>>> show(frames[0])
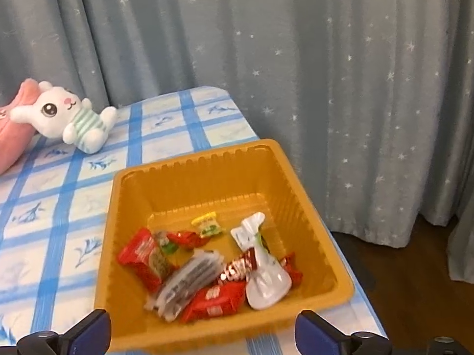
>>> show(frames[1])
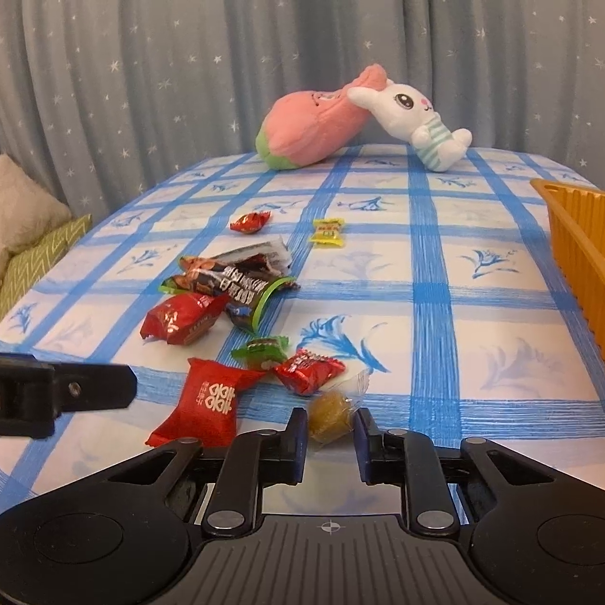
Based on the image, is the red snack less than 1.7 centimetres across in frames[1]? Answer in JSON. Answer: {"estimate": false}
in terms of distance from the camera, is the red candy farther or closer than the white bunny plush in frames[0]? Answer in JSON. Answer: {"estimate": "closer"}
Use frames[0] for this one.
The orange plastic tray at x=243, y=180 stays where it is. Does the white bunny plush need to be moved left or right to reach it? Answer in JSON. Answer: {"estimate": "right"}
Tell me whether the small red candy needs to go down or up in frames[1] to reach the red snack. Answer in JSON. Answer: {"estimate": "down"}
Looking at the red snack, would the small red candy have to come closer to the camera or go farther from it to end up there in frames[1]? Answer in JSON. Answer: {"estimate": "closer"}
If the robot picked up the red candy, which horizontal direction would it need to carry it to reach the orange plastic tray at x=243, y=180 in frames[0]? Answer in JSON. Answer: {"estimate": "right"}
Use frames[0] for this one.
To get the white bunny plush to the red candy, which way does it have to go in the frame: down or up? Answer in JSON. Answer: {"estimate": "down"}
